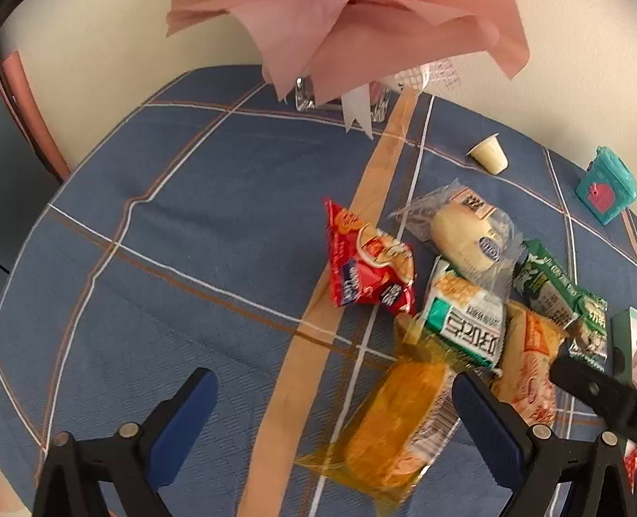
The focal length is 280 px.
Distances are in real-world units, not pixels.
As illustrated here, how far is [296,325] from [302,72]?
0.662ft

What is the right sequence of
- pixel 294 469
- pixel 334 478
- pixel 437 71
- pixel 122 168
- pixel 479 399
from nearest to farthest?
pixel 479 399 < pixel 334 478 < pixel 294 469 < pixel 437 71 < pixel 122 168

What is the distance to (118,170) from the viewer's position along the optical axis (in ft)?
0.911

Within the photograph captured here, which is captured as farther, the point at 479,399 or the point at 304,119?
the point at 304,119

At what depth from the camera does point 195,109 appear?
338mm

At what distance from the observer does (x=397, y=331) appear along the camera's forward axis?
17.0 cm

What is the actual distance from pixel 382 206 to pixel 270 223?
0.317 ft

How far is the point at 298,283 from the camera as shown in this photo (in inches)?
7.93

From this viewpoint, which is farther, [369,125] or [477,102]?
[477,102]

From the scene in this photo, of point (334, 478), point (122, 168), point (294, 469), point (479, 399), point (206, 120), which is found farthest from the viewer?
point (206, 120)

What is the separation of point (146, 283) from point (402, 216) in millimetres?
222

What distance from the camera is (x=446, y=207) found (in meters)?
0.187

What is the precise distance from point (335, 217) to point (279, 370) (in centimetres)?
10.2

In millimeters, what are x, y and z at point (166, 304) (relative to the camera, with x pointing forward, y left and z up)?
(191, 116, -32)

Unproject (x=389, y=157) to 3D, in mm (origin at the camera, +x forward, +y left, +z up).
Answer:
(272, -72, 105)

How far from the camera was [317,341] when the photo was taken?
0.180 meters

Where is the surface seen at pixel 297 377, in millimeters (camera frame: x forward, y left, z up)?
(167, 14, -75)

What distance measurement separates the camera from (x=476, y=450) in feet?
0.453

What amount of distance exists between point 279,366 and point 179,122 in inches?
13.48

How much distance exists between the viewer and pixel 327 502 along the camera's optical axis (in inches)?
4.93

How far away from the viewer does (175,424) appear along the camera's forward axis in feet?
0.214

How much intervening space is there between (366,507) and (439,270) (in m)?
0.167
